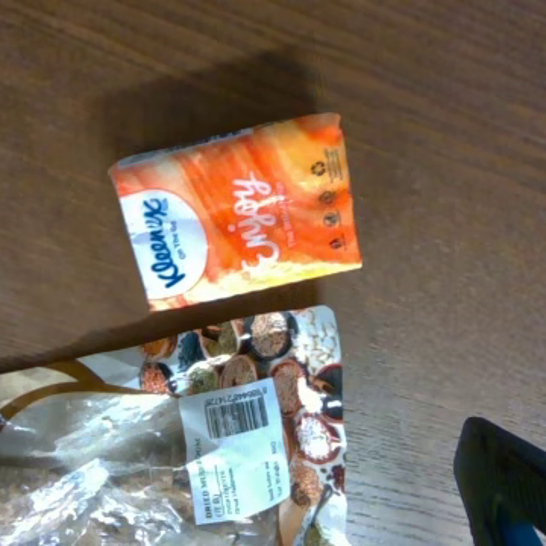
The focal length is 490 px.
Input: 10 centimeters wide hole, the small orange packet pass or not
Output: Yes
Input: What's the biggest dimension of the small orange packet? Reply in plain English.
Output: Looks like 7.2 centimeters.
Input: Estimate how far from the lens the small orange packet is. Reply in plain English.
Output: About 15.8 centimeters from the camera.
